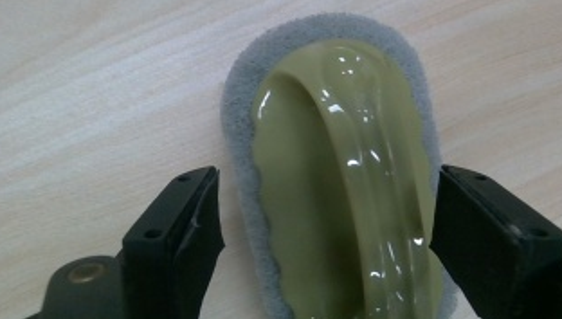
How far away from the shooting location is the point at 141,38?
0.506ft

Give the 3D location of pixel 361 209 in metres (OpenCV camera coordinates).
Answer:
(0.023, 0.014, 0.111)

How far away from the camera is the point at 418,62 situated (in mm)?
158

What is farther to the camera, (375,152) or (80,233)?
(80,233)

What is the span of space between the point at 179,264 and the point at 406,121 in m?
0.076

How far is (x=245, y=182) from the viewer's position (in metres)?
0.139

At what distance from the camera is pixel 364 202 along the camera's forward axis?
11.1 centimetres

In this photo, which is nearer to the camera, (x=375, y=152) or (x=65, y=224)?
(x=375, y=152)

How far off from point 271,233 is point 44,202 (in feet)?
0.298

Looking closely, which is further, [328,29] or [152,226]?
[328,29]

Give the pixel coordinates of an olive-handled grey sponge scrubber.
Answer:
[341, 197]

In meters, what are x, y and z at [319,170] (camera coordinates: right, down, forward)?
(0.012, 0.003, 0.125)

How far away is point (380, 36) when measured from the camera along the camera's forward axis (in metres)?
0.153

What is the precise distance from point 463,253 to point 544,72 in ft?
0.453

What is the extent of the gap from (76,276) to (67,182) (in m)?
0.101

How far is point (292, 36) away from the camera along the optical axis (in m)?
0.145

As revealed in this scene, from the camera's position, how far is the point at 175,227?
75 mm

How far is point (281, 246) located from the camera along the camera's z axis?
5.29 inches
